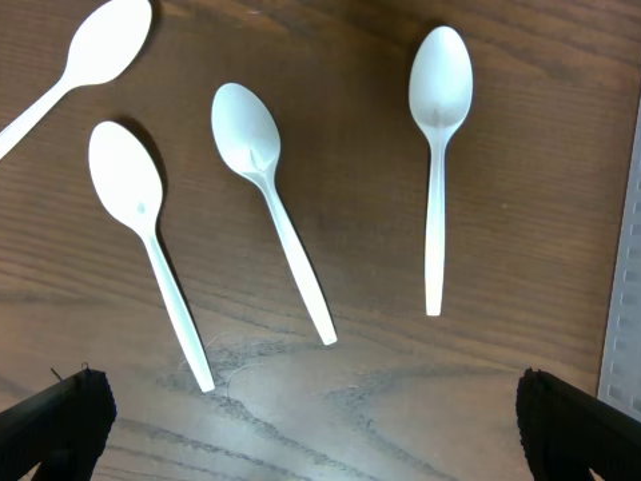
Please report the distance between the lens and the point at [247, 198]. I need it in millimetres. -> 263
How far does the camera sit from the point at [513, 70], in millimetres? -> 269
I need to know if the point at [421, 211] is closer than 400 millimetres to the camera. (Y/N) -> Y
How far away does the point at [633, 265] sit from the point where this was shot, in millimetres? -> 257
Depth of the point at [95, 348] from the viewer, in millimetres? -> 259
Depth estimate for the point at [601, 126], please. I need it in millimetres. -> 270
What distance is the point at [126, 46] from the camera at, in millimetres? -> 251
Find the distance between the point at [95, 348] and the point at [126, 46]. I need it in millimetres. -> 182
